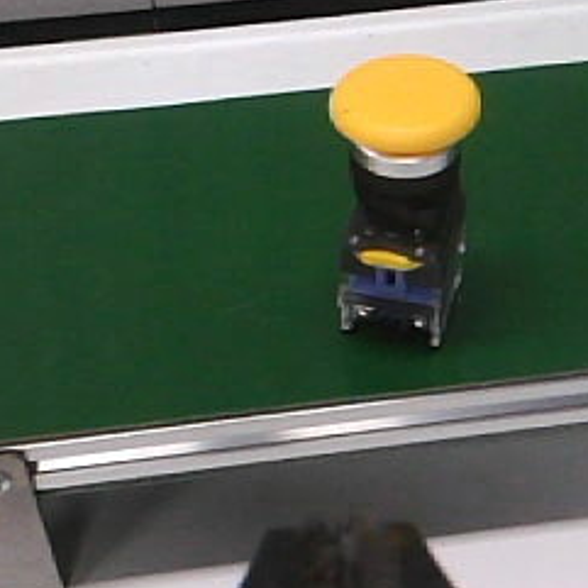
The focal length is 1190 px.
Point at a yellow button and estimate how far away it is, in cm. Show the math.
Pixel: (403, 106)
Opposite edges: (330, 104), (479, 104)
Size in pixels = 479 - 330 = 149 px
Real size: about 3.7 cm
Distance from the camera = focal length * real size / size in pixels = 1190 * 3.7 / 149 = 29.6 cm
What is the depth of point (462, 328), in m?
0.346
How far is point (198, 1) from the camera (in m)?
0.588
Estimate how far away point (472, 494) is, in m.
0.392
